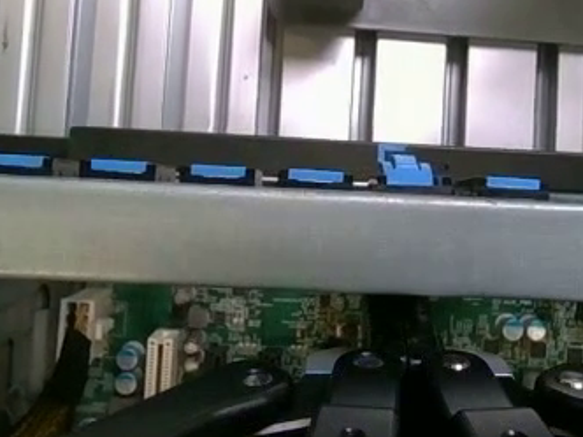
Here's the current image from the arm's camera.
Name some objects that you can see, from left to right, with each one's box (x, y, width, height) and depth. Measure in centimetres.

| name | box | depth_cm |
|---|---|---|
| white plastic part | [56, 286, 56, 74] | 24.3 |
| blue plastic clip | [90, 158, 59, 19] | 13.8 |
| white plastic part | [144, 328, 40, 70] | 25.4 |
| blue plastic clip | [188, 163, 60, 18] | 13.6 |
| blue plastic clip | [284, 168, 62, 16] | 13.7 |
| blue plastic clip | [378, 146, 57, 42] | 15.1 |

